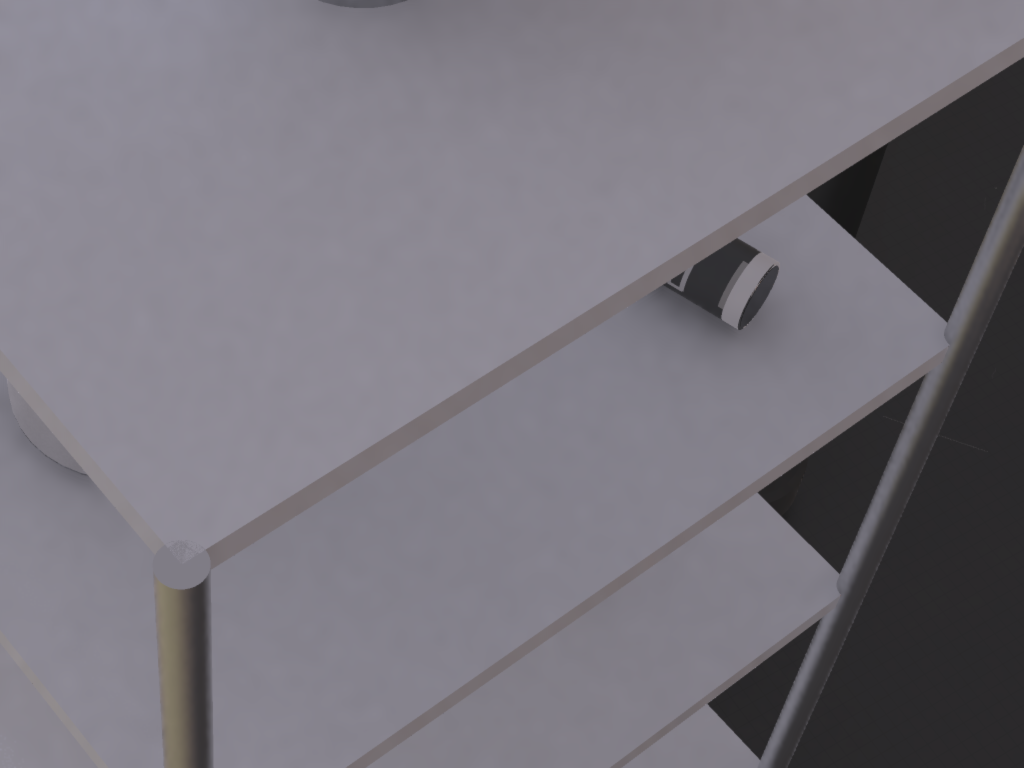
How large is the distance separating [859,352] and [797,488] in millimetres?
568

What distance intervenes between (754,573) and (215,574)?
28.6cm

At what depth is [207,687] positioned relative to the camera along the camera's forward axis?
53.0cm

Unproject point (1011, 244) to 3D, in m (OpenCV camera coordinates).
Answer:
(0.158, -0.044, 0.714)

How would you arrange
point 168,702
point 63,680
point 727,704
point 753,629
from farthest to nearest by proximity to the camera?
point 727,704
point 753,629
point 63,680
point 168,702

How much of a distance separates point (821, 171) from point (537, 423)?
176 mm

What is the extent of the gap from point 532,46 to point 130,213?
0.384 ft

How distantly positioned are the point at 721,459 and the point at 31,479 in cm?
21.7

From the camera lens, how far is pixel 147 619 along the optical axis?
0.671 m

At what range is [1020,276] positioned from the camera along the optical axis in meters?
1.457

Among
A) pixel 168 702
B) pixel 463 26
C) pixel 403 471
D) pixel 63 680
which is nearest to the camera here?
pixel 168 702

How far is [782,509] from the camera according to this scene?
1318 mm

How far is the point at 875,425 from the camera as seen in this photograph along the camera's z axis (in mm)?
1377

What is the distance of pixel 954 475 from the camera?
1361mm

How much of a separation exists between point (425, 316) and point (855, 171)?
2.084 feet

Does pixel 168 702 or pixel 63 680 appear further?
pixel 63 680

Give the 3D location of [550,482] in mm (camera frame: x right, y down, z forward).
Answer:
(12, 31, 714)

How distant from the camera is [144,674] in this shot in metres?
0.661

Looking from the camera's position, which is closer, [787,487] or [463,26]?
[463,26]

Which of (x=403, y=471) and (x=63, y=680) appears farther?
(x=403, y=471)

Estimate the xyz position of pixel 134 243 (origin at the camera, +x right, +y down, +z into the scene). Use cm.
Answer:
(-9.0, -3.4, 54.0)

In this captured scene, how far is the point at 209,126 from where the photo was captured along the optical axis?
564 millimetres

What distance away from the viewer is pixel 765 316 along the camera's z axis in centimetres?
76.1
